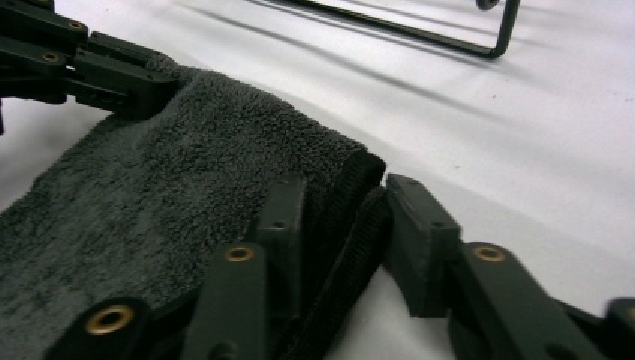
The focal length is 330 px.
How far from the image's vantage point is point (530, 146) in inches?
4.38

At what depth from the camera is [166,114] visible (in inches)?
5.58

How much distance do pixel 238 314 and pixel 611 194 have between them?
11.3 centimetres

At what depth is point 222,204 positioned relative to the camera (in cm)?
9.7

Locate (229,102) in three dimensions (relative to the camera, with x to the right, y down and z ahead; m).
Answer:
(-0.034, -0.030, 0.126)

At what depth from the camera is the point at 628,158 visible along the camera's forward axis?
0.101 metres

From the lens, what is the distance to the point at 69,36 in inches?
5.99

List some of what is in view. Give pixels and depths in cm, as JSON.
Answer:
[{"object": "towel", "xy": [186, 173], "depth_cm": 11.0}]

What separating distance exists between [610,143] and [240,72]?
0.161m

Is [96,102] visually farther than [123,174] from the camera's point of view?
Yes

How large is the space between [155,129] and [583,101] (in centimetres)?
16.3

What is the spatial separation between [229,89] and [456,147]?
9.1 centimetres

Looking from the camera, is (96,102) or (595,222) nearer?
(595,222)

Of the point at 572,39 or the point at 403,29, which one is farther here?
the point at 403,29

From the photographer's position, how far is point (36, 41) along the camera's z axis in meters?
0.153

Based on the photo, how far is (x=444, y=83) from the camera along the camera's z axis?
13.4cm

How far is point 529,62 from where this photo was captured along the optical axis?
0.127m

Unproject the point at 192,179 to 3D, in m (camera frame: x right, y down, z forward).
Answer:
(-0.041, 0.000, 0.107)
